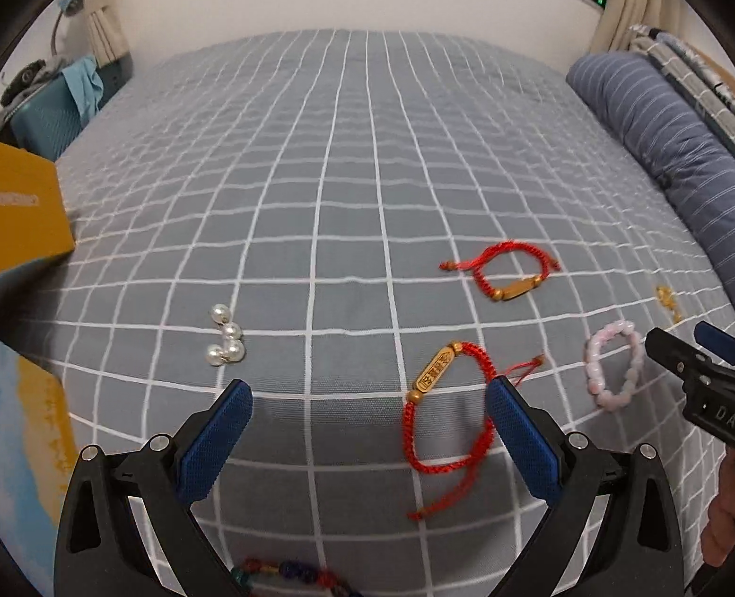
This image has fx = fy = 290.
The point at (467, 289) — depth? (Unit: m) 0.181
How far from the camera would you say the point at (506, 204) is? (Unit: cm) 24.5
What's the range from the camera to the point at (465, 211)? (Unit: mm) 231
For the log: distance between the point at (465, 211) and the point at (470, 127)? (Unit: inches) 8.5
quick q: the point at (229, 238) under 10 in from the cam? Yep.
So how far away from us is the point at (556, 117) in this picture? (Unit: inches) 17.8
